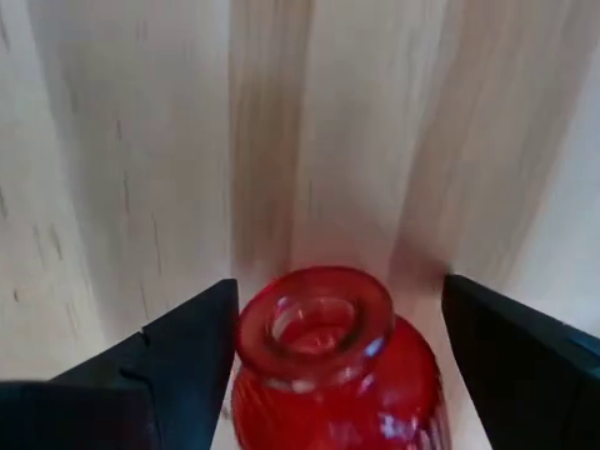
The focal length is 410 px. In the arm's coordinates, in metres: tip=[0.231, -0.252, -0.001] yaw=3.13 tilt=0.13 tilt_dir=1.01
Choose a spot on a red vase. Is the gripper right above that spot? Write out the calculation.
Red vase: pixel (338, 385)
Where the gripper would land: (342, 294)
Offset right in the picture ≈ -0.001 m
Offset up in the picture ≈ -0.003 m
Picture right, in the arm's axes = (cos(yaw), sin(yaw)) = (cos(3.13), sin(3.13)) = (-1.000, 0.012)
Picture up, in the arm's axes = (-sin(yaw), cos(yaw)) = (-0.012, -1.000)
Move = offset right × picture right + offset up × picture up = -0.001 × (-1.000, 0.012) + (-0.003) × (-0.012, -1.000) = (0.001, 0.003) m
New position = tip + move = (0.231, -0.252) + (0.001, 0.003) = (0.232, -0.249) m
Distance to move = √(0.001² + 0.003²) = 0.003 m
Lined up (within 0.02 m)? 0.003 < 0.02, so yes
